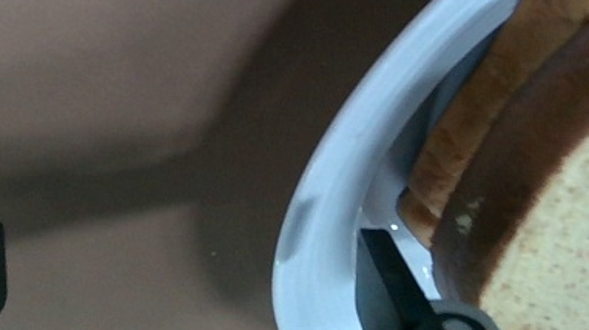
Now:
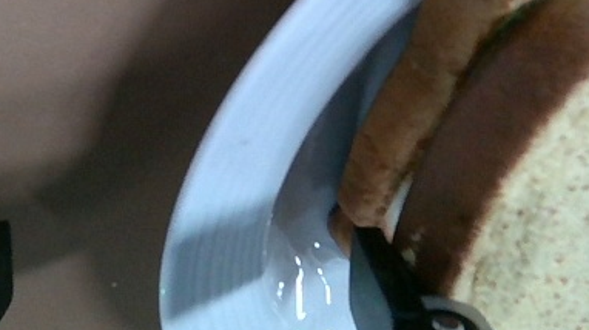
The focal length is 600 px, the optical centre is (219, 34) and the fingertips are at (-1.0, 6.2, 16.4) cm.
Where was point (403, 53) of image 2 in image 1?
[484, 61]
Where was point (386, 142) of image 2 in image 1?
[462, 137]
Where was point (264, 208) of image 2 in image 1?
[356, 193]
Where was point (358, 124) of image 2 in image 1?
[431, 123]
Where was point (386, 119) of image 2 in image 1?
[462, 117]
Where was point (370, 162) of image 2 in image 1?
[446, 153]
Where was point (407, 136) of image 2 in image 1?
[483, 130]
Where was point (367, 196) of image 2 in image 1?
[441, 182]
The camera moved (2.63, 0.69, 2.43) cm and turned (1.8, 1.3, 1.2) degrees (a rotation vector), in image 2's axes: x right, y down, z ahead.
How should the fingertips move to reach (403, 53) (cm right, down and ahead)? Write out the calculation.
Same point in image 1: (484, 61)
Lens distortion: small
With the camera's turn undone = (484, 61) rotated by (-1.8, -1.3, -1.2) degrees = (469, 74)
Shift in x = 469 − 403 = 66 px
Pixels from centre = 469 − 219 = 250 px
Depth = (focal length × move right − pixels from centre × move ahead) / shift = (600 × 2.63 − 250 × 2.43) / 66 = (1578 − 607.5) / 66 = 970.5 / 66 = 14.7 cm
Right of the camera = (x − centre x) × depth / focal length = (403 − 219) × 14.7 / 600 = 4.5 cm
Down from the camera = (y − centre y) × depth / focal length = (53 − 34) × 14.7 / 600 = 0.5 cm
From the fingertips = (right, down, depth) − fingertips = (4.5, 0.5, 14.7) − (-1.0, 6.2, 16.4) = (5.5, -5.7, -1.7) cm
Between the fingers? no
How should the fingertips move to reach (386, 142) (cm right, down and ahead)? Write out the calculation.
Same point in image 1: (462, 137)
Lens distortion: small
With the camera's turn undone = (462, 137) rotated by (-1.8, -1.3, -1.2) degrees = (450, 151)
Shift in x = 450 − 386 = 64 px
Pixels from centre = 450 − 219 = 231 px
Depth = (focal length × move right − pixels from centre × move ahead) / shift = (600 × 2.63 − 231 × 2.43) / 64 = (1578 − 561.33) / 64 = 1016.67 / 64 = 15.9 cm
Right of the camera = (x − centre x) × depth / focal length = (386 − 219) × 15.9 / 600 = 4.4 cm
Down from the camera = (y − centre y) × depth / focal length = (142 − 34) × 15.9 / 600 = 2.9 cm
From the fingertips = (right, down, depth) − fingertips = (4.4, 2.9, 15.9) − (-1.0, 6.2, 16.4) = (5.4, -3.3, -0.5) cm
Between the fingers? no
